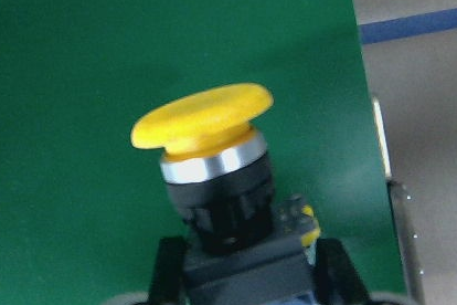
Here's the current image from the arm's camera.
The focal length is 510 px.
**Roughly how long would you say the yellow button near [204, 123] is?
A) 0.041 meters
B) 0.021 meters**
A

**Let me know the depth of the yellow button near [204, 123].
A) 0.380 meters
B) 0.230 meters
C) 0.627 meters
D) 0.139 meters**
D

